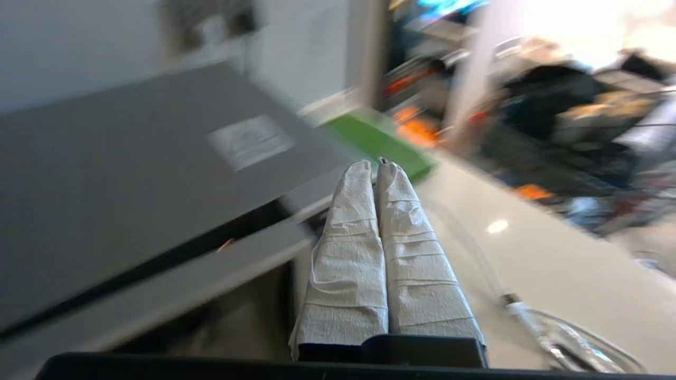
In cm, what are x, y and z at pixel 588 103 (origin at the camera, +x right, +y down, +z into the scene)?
(67.5, -23.8, 90.9)

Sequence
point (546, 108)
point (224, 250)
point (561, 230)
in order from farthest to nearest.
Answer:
point (546, 108)
point (561, 230)
point (224, 250)

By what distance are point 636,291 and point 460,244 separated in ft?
0.94

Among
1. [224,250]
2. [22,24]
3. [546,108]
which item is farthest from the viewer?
[546,108]

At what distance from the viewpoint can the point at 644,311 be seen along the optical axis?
0.53 metres

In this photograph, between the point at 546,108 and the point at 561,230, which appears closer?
the point at 561,230

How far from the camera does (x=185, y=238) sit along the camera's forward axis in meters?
0.27

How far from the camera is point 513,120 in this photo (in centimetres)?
103.6

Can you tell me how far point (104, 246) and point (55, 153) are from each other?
149mm

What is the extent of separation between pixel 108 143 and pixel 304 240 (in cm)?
24.0

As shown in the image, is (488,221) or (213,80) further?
(488,221)

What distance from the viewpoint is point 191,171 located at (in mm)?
326

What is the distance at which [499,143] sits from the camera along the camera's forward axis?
1.05 metres

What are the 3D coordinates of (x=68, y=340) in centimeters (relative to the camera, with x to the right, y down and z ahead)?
(-16.8, 9.2, 20.9)

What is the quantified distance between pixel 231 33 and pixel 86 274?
53.8cm

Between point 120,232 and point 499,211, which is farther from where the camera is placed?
point 499,211

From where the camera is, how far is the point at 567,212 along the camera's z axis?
982 mm

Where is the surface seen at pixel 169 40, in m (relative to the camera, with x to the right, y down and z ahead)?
(-0.283, -0.253, 0.563)

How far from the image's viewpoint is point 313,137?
0.38 meters

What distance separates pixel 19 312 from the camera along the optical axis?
219 mm

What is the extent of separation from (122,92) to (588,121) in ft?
3.39

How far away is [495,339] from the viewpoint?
49.3 centimetres

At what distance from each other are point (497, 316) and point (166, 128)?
525mm
